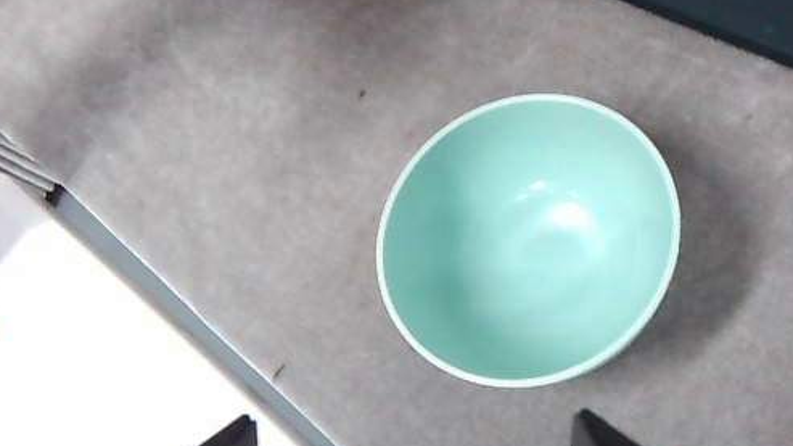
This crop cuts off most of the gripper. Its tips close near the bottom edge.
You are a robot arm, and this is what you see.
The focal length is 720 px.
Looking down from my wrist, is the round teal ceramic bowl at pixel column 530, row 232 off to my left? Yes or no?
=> No.
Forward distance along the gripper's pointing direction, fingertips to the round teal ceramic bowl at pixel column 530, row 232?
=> About 8.2 inches.
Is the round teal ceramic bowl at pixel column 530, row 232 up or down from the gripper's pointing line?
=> Down.
